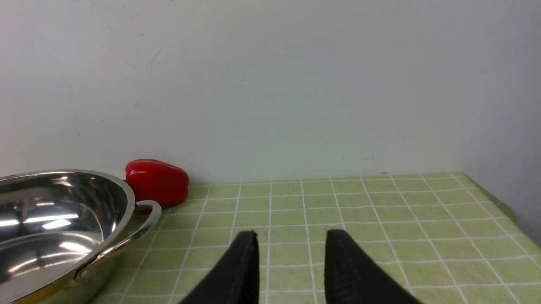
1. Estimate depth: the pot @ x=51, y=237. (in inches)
18.8 inches
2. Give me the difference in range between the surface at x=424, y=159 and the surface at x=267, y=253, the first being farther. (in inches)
5.6 inches
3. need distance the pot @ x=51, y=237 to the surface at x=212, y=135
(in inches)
9.4 inches
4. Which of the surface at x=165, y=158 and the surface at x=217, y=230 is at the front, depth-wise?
The surface at x=217, y=230
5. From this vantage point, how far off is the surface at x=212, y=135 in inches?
21.7 inches
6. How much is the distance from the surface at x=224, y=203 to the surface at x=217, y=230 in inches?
2.5 inches
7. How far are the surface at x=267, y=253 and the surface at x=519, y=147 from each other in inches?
15.8 inches
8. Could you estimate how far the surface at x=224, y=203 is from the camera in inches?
20.8 inches
